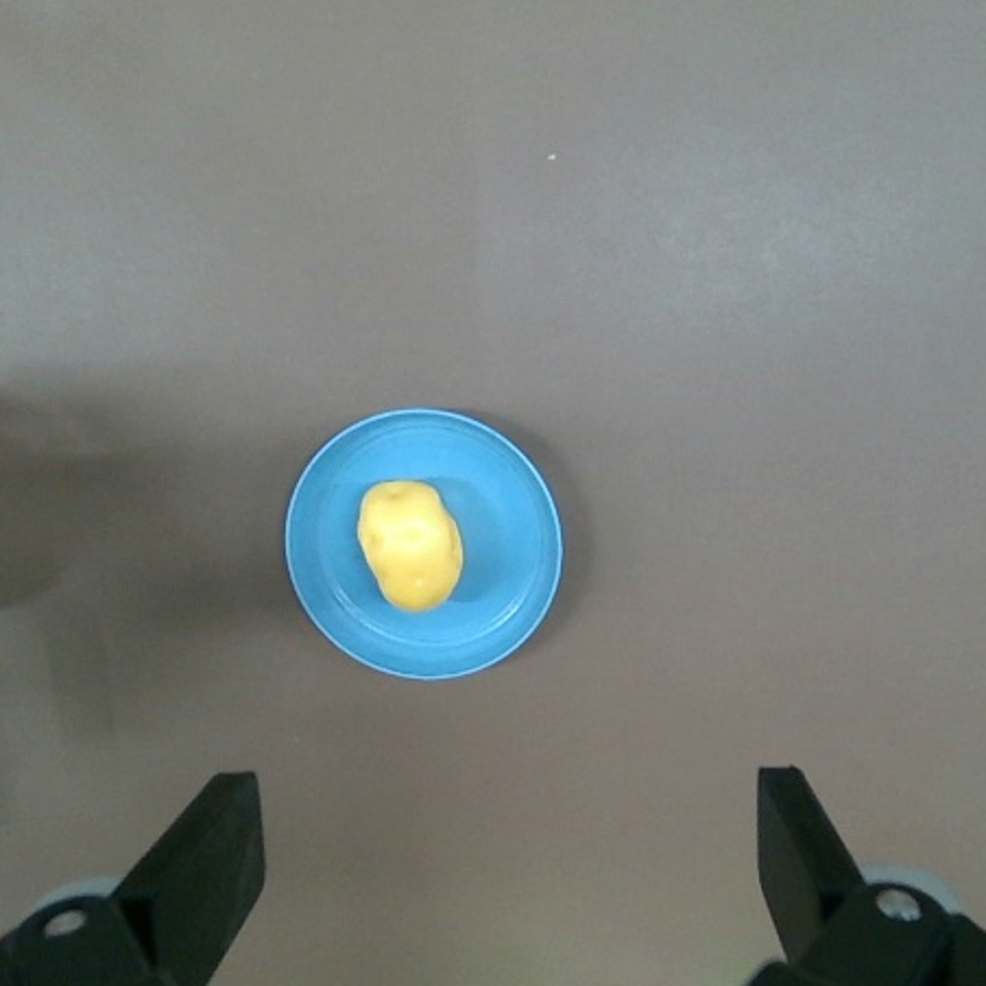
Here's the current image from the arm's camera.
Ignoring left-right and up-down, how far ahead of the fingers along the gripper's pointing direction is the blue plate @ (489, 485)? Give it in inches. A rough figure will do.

About 17 inches.

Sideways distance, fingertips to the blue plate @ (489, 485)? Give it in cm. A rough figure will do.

Left: 4 centimeters.

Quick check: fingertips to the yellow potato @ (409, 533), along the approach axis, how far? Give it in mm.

About 395 millimeters.

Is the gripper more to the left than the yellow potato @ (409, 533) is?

No.

